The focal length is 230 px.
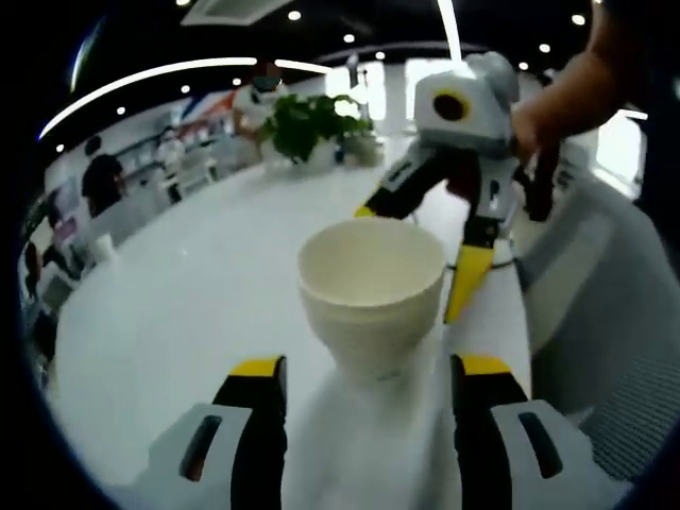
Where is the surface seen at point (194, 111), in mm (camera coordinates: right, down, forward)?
(-4368, -3949, 3692)

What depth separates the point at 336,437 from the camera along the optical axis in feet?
0.46

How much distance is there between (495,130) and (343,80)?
22.483 feet

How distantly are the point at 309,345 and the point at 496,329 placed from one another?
198mm

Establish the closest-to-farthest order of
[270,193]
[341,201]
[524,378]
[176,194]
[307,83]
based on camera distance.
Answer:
[524,378]
[341,201]
[270,193]
[176,194]
[307,83]

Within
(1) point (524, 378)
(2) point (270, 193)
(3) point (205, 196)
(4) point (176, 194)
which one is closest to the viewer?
(1) point (524, 378)

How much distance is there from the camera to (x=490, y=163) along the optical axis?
160 mm

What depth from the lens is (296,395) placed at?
0.565 ft

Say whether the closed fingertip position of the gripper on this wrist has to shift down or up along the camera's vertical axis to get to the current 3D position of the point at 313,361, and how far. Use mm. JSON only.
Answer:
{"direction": "down", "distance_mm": 46}

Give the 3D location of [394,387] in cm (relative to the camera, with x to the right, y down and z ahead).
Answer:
(2.8, 10.8, 17.4)

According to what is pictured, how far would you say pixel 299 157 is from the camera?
752 mm

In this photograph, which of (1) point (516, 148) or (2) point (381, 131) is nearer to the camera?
(1) point (516, 148)

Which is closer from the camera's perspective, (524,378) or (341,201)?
(524,378)

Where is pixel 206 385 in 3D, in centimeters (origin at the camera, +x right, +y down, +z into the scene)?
(-16.5, 13.1, 17.2)

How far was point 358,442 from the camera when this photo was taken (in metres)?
0.14

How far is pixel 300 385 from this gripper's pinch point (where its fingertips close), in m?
0.10

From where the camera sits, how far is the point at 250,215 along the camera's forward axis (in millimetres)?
525

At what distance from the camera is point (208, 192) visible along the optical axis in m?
0.84

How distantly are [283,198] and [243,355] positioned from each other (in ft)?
1.62

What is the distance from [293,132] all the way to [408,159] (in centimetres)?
63.2

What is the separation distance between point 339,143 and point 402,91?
5506mm

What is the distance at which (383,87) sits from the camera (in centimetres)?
460.1

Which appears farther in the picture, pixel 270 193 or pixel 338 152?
pixel 338 152

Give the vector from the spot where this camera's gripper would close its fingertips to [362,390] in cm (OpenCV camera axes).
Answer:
(0.3, 6.1, 5.0)

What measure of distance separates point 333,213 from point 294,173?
0.49 metres

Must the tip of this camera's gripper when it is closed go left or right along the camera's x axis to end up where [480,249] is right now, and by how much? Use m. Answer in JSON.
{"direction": "right", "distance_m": 0.089}

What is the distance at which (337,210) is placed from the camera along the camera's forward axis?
0.48 m
